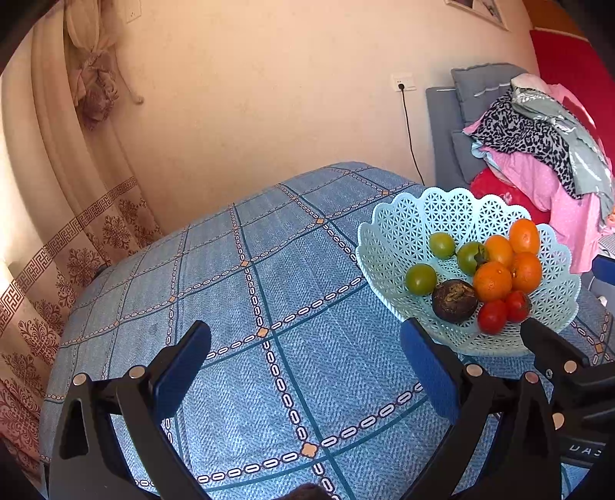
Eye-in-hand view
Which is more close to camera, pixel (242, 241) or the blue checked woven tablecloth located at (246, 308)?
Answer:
blue checked woven tablecloth located at (246, 308)
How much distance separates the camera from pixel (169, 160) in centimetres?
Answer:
94.1
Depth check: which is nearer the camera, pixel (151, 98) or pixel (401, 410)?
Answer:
pixel (401, 410)
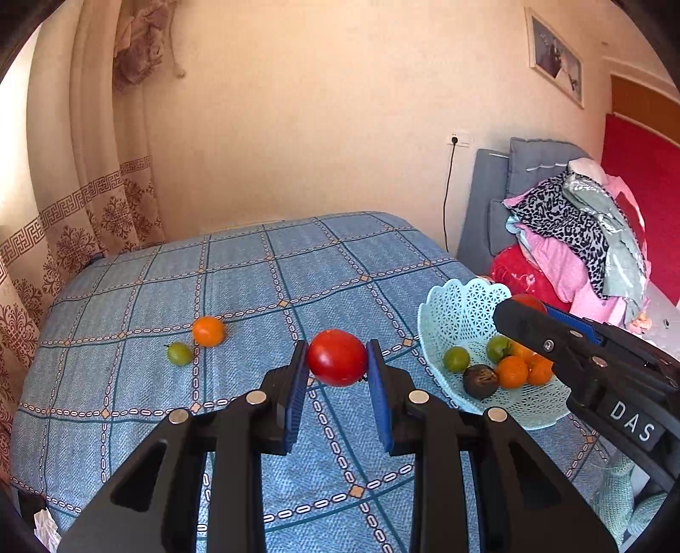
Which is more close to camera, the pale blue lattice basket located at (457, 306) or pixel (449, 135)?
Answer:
pale blue lattice basket located at (457, 306)
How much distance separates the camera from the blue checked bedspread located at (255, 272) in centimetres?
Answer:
41.6
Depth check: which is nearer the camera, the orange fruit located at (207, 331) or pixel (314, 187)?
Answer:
orange fruit located at (207, 331)
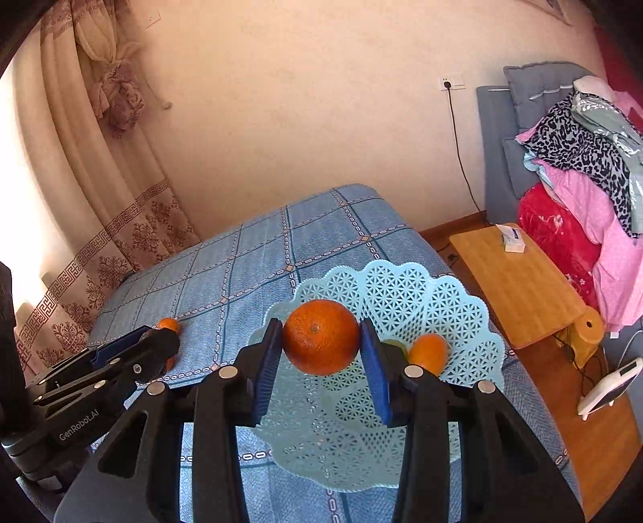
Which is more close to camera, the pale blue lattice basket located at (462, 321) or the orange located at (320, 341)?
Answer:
orange
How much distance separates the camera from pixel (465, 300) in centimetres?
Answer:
19.6
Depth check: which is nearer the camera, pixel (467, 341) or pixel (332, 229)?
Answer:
pixel (467, 341)
